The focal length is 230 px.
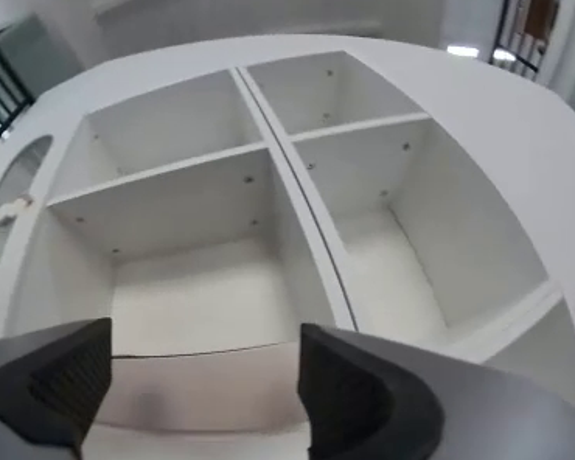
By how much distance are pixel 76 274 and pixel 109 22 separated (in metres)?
4.33

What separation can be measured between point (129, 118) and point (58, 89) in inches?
90.44

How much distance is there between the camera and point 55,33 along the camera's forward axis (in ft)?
4.93

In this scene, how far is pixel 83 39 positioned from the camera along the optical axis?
1908mm

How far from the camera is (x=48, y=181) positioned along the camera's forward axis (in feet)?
0.90

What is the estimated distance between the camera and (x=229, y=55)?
1.19m

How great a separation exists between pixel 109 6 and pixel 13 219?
4.27 metres

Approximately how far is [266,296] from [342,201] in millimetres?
250

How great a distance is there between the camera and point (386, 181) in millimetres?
497

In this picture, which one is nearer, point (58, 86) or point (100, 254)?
point (100, 254)

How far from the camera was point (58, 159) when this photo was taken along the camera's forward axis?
1.004 feet

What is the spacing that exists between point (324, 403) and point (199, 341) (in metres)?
0.41

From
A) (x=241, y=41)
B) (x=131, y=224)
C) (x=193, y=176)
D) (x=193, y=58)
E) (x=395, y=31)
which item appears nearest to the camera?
(x=193, y=176)

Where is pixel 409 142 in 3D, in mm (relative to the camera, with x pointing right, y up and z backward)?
(227, 151, -416)

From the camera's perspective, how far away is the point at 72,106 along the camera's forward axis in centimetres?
102.7

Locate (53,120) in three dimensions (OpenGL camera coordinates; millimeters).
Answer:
(-1512, 755, -955)

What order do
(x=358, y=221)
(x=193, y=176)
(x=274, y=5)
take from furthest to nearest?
1. (x=274, y=5)
2. (x=358, y=221)
3. (x=193, y=176)

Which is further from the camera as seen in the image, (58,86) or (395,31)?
(395,31)

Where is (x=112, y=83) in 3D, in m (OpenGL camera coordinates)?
(-1.146, 1.049, -1.142)

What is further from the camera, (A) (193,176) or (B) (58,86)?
(B) (58,86)

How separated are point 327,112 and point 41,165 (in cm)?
75.9

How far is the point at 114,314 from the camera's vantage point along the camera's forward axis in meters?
0.41

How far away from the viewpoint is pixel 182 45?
142.1 cm
